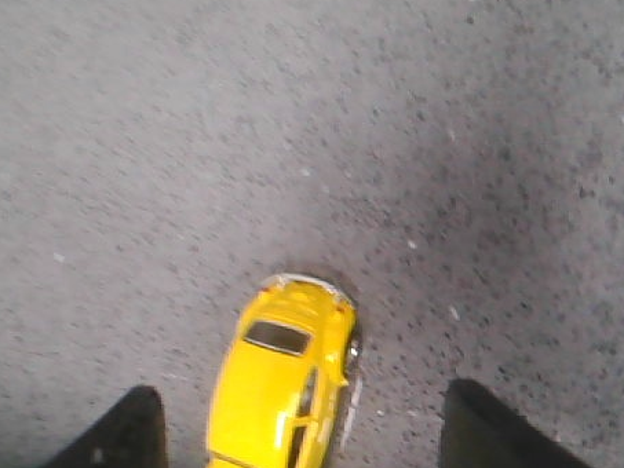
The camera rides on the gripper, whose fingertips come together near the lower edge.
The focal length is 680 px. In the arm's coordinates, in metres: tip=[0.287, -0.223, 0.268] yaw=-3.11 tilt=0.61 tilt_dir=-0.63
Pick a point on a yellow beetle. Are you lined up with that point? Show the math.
Yellow beetle: at (291, 359)
Where the gripper would land if lowered vertically: (480, 369)
Gap right in the image ~ -0.059 m
Gap up in the image ~ 0.002 m
Image right, in the arm's axes = (cos(yaw), sin(yaw)) = (cos(-3.11), sin(-3.11)) = (-1.000, -0.032)
Image up, in the arm's axes = (-sin(yaw), cos(yaw)) = (0.032, -1.000)
Move = gap right * image right + gap up * image up = -0.059 * (-1.000, -0.032) + 0.002 * (0.032, -1.000) = (0.059, 0.000) m
Goal = tip + move = (0.287, -0.223) + (0.059, 0.000) = (0.346, -0.223) m
Length of the move = sqrt(0.059**2 + 0.000**2) = 0.059 m
Lined up (within 0.02 m)? 0.059 >= 0.02, so no
